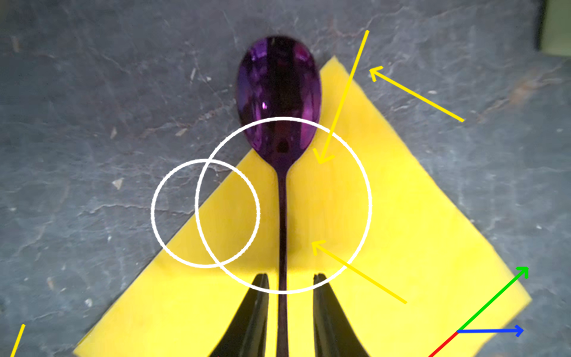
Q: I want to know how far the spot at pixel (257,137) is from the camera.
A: ~3.7 inches.
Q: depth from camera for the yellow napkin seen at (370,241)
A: ~4.6 inches.
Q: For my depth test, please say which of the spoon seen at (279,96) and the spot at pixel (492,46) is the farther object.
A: The spot at pixel (492,46).
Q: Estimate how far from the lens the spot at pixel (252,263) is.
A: ~4.5 inches.
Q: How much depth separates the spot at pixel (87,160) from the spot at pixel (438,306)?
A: ~1.0 inches.
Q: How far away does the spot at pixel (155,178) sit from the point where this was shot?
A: ~4.2 inches.
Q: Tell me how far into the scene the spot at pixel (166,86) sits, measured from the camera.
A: ~3.9 inches.
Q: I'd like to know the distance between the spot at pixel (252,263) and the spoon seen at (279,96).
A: ~3.4 inches.
